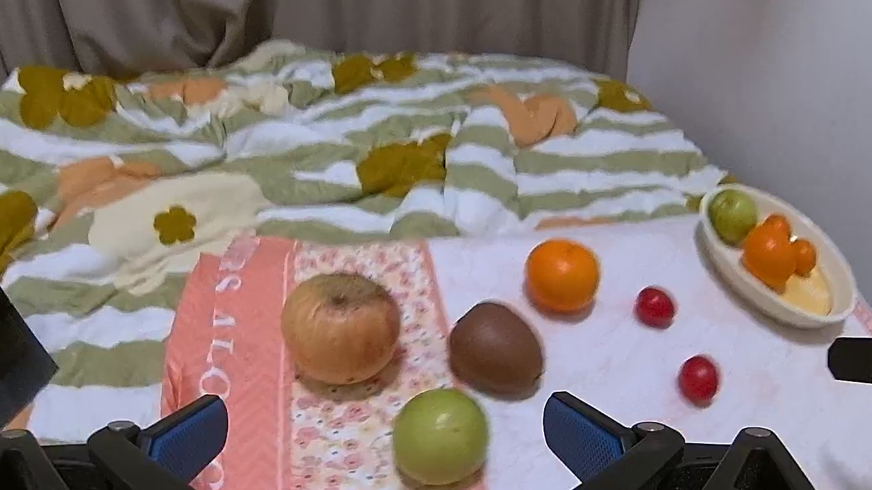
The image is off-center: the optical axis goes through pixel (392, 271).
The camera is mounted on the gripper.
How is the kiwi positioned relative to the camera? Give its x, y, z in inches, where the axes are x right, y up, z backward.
(2.6, -1.5, -11.5)

